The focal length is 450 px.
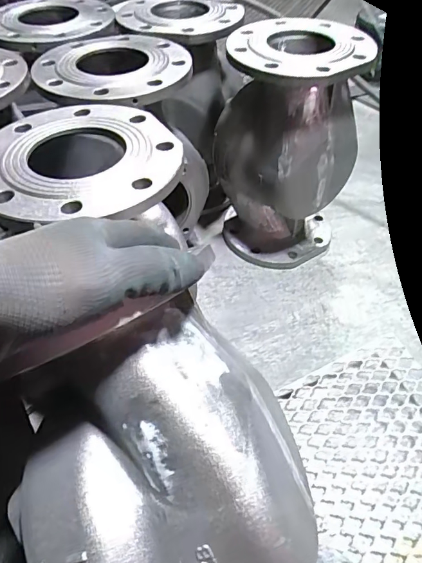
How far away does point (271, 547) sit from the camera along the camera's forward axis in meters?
0.288

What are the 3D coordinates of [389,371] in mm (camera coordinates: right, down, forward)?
(254, 128, 638)

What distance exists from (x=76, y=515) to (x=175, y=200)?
1.527ft

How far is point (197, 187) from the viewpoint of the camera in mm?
717

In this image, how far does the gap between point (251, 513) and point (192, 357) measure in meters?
0.107

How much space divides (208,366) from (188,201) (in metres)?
0.429

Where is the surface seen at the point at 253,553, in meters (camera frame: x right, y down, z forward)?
(0.027, 0.173, 0.287)

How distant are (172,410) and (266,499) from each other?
0.083 meters

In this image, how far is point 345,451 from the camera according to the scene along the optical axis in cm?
59.9

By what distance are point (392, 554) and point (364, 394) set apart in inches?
7.56

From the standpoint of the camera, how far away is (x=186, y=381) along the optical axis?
11.93 inches

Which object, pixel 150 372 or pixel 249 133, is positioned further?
pixel 249 133

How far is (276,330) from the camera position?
748 mm

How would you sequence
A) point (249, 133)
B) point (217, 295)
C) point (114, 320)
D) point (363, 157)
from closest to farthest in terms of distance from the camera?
point (114, 320) → point (249, 133) → point (217, 295) → point (363, 157)

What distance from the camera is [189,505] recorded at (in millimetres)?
295

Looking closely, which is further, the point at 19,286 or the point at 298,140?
the point at 298,140

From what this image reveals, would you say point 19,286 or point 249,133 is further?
point 249,133

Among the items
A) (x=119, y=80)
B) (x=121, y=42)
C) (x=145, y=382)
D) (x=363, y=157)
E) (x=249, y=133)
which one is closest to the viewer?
(x=145, y=382)

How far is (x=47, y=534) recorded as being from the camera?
30.2 cm

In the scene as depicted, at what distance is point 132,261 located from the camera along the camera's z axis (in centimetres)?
25.4

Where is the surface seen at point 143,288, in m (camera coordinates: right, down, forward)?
(-0.038, 0.004, 0.253)

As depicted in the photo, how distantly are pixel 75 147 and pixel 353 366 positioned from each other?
47.5 centimetres

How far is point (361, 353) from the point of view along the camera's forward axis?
660 millimetres
